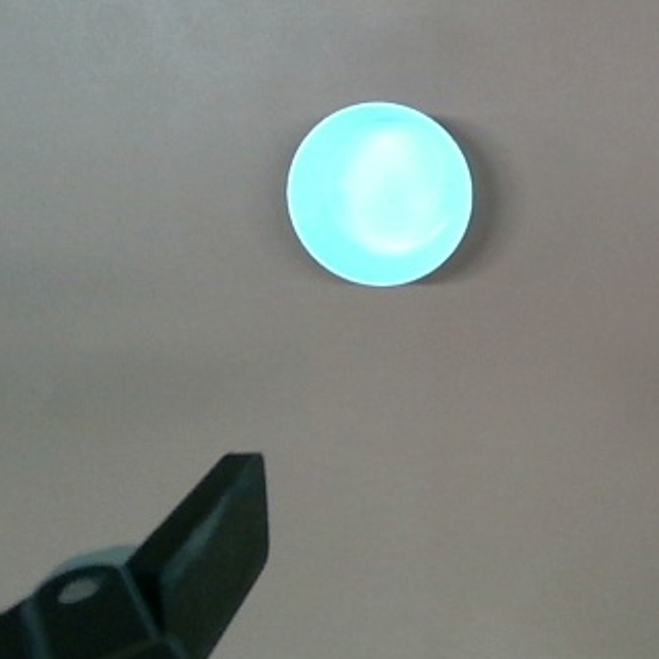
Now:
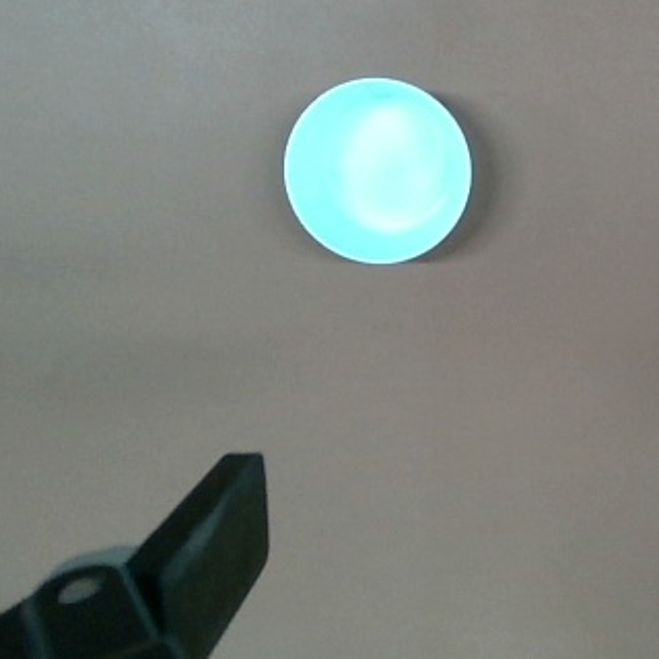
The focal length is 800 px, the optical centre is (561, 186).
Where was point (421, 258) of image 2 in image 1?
[422, 280]
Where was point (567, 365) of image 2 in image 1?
[568, 387]
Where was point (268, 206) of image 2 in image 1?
[271, 229]
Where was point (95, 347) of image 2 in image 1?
[98, 369]
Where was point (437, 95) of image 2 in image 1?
[439, 119]
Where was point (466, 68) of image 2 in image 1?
[467, 92]
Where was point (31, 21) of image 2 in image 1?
[39, 46]
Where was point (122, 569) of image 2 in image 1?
on the gripper
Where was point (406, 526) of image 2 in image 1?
[407, 548]
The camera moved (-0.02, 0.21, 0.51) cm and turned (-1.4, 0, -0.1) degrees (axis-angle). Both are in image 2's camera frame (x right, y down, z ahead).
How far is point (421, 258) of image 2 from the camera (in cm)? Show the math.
Same point in image 1: (422, 280)
Lens distortion: small
Corrected for the turn = (422, 280) rotated by (1.4, 0, 0.1) degrees = (422, 260)
Shift in y = 260 - 258 = 2 px, too small to triangulate
Estimated depth ≈ 56.2 cm
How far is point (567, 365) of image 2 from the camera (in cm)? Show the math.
Same point in image 1: (568, 387)
Lens distortion: small
Corrected for the turn = (568, 387) rotated by (1.4, 0, 0.1) degrees = (568, 366)
Shift in x = 568 - 567 = 1 px, too small to triangulate
Estimated depth ≈ 57.2 cm
